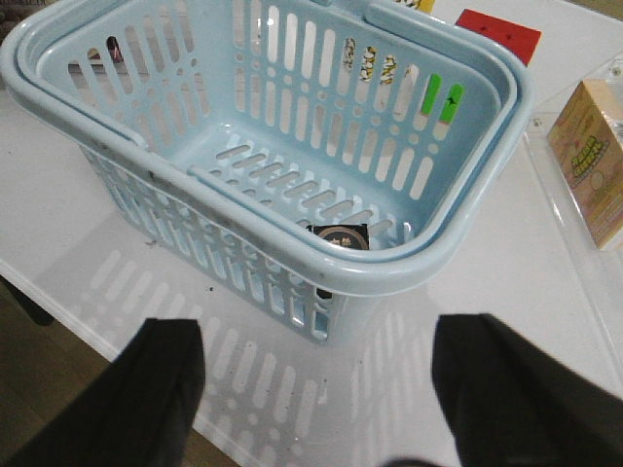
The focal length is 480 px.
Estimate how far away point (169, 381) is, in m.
0.088
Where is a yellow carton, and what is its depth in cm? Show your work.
Location: (585, 135)
Opposite edges: (585, 80), (585, 221)
Size in pixels = 221 - 80 = 141 px
True size ≈ 14.2 cm
Distance from the camera = focal length * true size / size in pixels = 480 * 14.2 / 141 = 48.3 cm
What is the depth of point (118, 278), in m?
0.424
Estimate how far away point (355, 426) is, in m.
0.366
